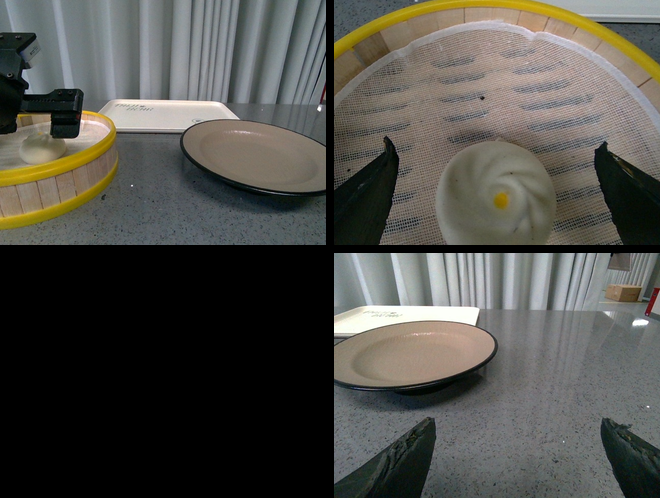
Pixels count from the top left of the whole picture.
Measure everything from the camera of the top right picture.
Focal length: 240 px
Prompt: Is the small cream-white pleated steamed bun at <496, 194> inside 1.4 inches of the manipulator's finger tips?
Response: Yep

